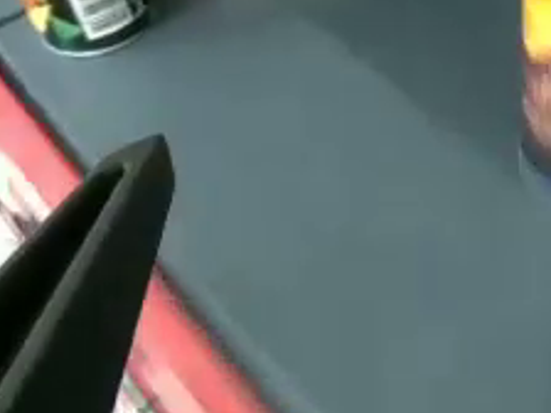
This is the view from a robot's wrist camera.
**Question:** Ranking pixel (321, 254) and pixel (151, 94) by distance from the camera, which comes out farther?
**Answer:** pixel (151, 94)

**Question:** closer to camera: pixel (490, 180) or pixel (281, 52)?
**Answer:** pixel (490, 180)

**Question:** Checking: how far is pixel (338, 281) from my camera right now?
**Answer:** 32 cm

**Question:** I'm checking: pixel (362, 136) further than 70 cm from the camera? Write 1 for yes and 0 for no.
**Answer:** 0

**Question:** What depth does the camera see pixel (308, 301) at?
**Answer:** 32 cm

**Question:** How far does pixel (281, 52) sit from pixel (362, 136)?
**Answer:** 8 cm

